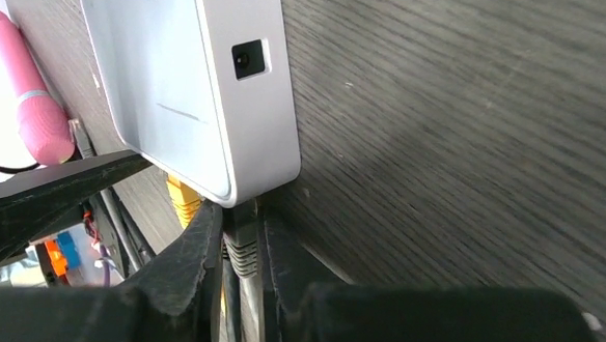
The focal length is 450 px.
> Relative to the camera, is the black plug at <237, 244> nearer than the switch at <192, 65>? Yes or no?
No
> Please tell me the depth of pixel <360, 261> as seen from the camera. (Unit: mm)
122
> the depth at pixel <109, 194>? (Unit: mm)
348
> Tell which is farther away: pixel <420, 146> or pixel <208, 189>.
pixel <208, 189>
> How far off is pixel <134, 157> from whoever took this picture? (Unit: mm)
172
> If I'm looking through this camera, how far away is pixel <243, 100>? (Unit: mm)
108
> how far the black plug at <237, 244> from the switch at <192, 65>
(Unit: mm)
61
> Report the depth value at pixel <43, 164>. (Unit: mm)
375
